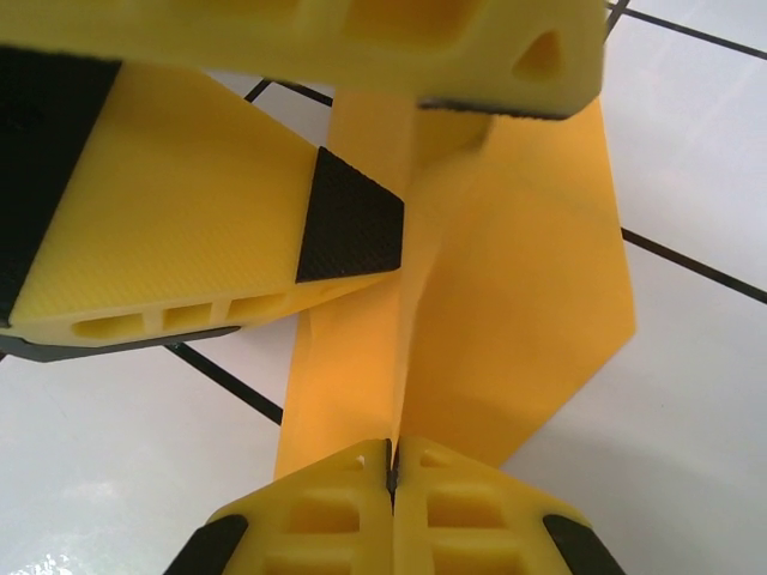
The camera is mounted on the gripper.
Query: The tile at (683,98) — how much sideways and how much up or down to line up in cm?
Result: 10.5 cm to the right, 6.0 cm up.
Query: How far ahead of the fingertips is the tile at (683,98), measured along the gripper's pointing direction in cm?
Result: About 11.3 cm.
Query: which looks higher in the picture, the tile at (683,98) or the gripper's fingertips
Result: The tile at (683,98).
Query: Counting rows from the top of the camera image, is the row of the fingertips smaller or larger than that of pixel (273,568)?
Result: Smaller.
